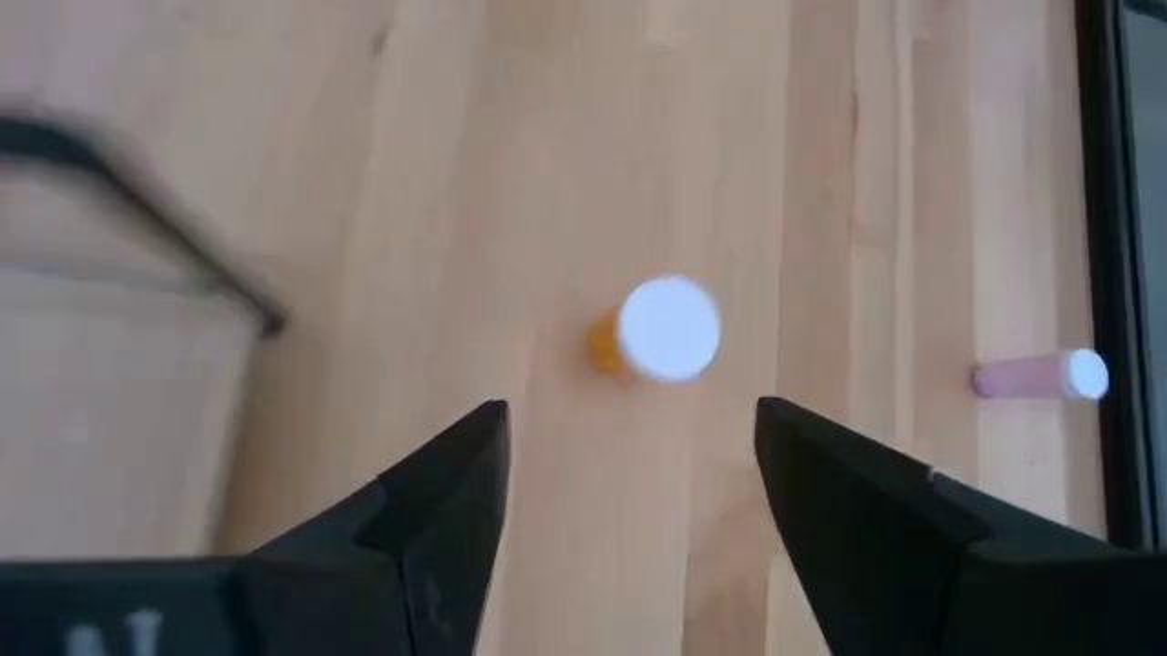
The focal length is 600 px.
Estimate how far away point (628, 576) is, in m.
0.304
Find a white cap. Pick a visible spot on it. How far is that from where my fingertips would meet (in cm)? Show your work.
Where the fingertips would meet: pixel (640, 425), depth: about 10.9 cm
White cap: pixel (666, 325), depth: about 25.9 cm
Forward = object depth - fingertip depth = 25.9 - 10.9 = 15.0 cm
Right of the fingertips: about 2.6 cm
Down from the fingertips: about -1.8 cm
Straight-line distance = sqrt(forward^2 + right^2 + down^2) = sqrt(15.0^2 + 2.6^2 + (-1.8)^2) = 15.3 cm
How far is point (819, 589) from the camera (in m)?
0.087
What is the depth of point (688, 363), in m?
0.258
